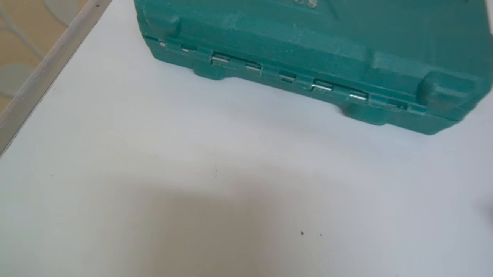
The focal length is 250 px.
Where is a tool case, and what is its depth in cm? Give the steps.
Location: (339, 14)
Edges: (140, 29), (489, 29)
Apparent size = 489 − 140 = 349 px
Physical size ≈ 23.3 cm
Depth = focal length × physical size / apparent size = 250 × 23.3 / 349 = 16.7 cm
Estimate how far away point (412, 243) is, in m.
0.158
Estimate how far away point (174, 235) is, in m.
0.159
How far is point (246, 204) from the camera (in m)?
0.167
